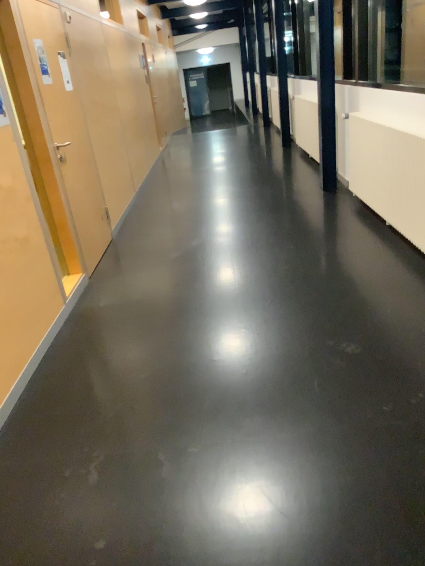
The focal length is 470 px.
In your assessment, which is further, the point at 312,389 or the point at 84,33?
the point at 84,33

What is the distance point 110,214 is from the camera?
15.7ft

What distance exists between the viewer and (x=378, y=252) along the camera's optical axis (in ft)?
11.5

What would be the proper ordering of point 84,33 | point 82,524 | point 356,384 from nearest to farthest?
1. point 82,524
2. point 356,384
3. point 84,33

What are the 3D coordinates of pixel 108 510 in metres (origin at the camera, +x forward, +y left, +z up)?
(1.70, 0.37, -0.85)

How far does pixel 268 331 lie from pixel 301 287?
58cm

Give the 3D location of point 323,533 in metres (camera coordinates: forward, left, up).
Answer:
(1.51, -0.36, -0.82)

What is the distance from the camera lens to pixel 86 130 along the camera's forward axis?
4.25m

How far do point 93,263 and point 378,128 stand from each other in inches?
101

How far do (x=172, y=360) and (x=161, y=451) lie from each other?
2.18 feet

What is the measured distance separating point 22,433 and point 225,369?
3.31ft

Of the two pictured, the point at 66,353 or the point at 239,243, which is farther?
the point at 239,243

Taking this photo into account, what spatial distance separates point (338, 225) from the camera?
13.6 ft

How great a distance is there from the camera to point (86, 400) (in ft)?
7.60

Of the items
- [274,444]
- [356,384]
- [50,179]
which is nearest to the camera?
[274,444]

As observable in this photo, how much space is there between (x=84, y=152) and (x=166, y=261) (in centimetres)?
123

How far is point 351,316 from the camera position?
8.85 feet

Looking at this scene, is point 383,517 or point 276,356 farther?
point 276,356

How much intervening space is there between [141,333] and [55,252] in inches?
34.7

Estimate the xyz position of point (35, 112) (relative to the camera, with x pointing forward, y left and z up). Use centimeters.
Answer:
(310, 116, 109)

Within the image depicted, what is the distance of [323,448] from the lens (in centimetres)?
183

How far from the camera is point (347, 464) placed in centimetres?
174

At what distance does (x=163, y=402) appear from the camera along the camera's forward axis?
2227 mm
